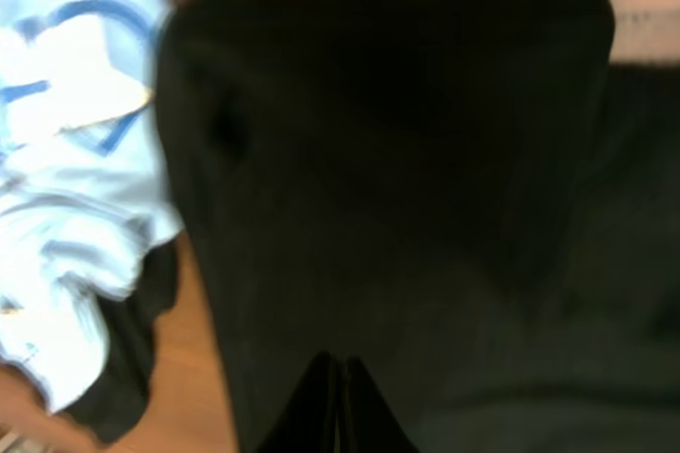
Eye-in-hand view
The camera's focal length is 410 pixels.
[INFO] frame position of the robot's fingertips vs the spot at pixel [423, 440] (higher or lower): higher
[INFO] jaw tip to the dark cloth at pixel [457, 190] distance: 11.5 centimeters
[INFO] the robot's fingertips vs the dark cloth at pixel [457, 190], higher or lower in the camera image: lower
